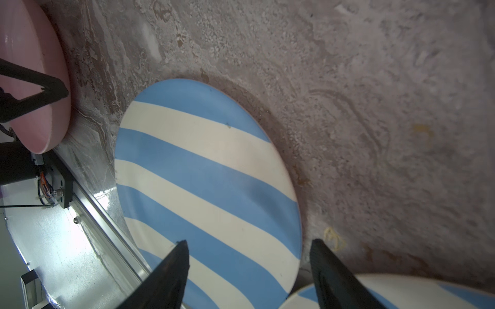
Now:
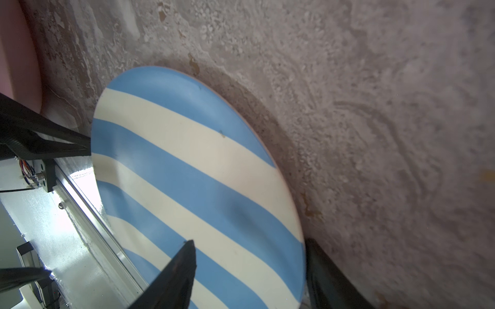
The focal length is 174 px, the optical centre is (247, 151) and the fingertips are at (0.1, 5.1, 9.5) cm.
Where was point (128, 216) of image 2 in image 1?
[143, 216]
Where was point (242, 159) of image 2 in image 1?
[246, 143]
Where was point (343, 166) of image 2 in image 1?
[321, 137]
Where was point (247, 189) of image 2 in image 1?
[251, 169]
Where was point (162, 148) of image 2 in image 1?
[178, 145]
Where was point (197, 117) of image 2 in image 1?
[208, 115]
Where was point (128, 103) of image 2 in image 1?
[150, 112]
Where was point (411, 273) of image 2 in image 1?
[383, 217]
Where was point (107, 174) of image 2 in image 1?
[127, 178]
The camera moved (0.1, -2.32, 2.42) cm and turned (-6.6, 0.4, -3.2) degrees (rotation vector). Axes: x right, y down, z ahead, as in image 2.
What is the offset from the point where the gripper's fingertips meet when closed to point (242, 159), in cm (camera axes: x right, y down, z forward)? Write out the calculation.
Match in image 1: (246, 143)
Lens distortion: small
Corrected for the turn = (246, 143) rotated by (6.6, -0.4, 3.2) degrees = (246, 123)
Shift in y = 123 - 159 = -36 px
Pixels from centre = 123 - 151 = -28 px
Depth = (focal length * move down - pixels from centre * move ahead) / shift = (174 * (-2.32) - (-28) * 2.42) / (-36) = (-403.68 - (-67.76)) / (-36) = -335.92 / (-36) = 9.3 cm
Right of the camera = (x - centre x) * depth / focal length = (242 - 247) * 9.3 / 174 = -0.3 cm
Down from the camera = (y - centre y) * depth / focal length = (159 - 151) * 9.3 / 174 = 0.4 cm
From the fingertips = (right, down, depth) - fingertips = (-0.3, 0.4, 9.3) - (0.1, 5.1, 9.5) = (-0.4, -4.7, -0.2) cm
Would the fingertips close on that exact spot? no
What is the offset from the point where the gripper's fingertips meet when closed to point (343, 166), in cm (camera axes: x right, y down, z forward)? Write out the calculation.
Match in image 1: (321, 137)
Lens distortion: small
Corrected for the turn = (321, 137) rotated by (6.6, -0.4, 3.2) degrees = (322, 121)
Shift in y = 121 - 166 = -45 px
Pixels from centre = 121 - 151 = -30 px
Depth = (focal length * move down - pixels from centre * move ahead) / shift = (174 * (-2.32) - (-30) * 2.42) / (-45) = (-403.68 - (-72.6)) / (-45) = -331.08 / (-45) = 7.4 cm
Right of the camera = (x - centre x) * depth / focal length = (343 - 247) * 7.4 / 174 = 4.1 cm
Down from the camera = (y - centre y) * depth / focal length = (166 - 151) * 7.4 / 174 = 0.6 cm
From the fingertips = (right, down, depth) - fingertips = (4.1, 0.6, 7.4) - (0.1, 5.1, 9.5) = (4.0, -4.5, -2.1) cm
Would the fingertips close on that exact spot? no
